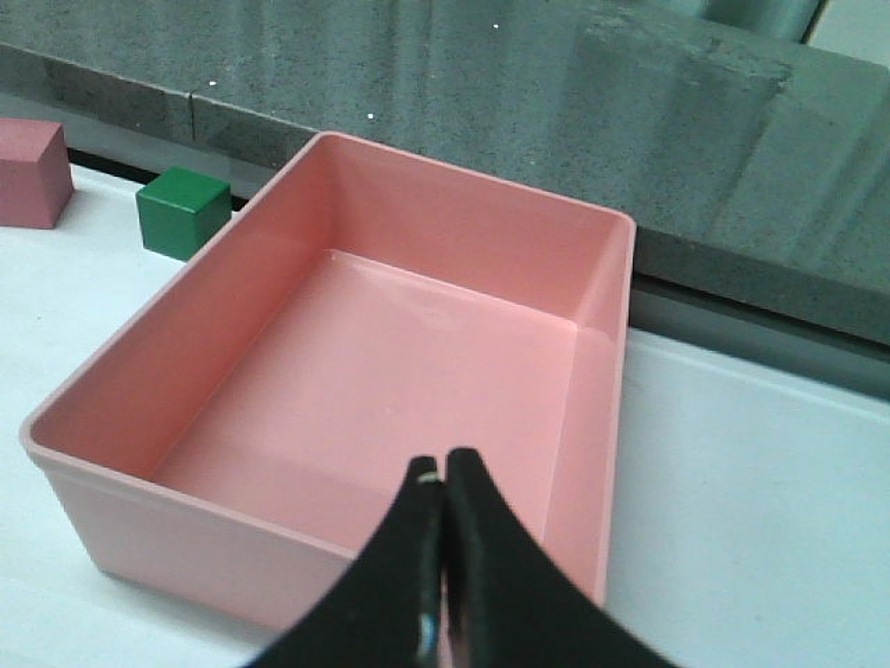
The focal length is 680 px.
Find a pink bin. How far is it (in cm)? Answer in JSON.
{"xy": [397, 305], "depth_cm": 52.1}
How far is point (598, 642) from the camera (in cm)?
6.4
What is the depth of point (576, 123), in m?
0.625
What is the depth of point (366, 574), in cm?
7.7
